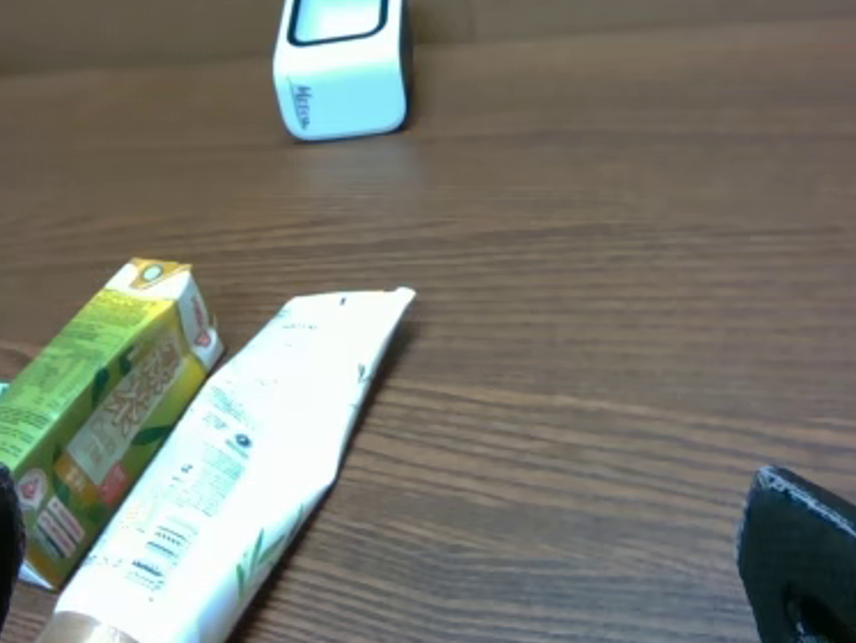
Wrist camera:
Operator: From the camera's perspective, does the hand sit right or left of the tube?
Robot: right
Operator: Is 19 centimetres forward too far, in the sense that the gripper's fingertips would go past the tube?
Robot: yes
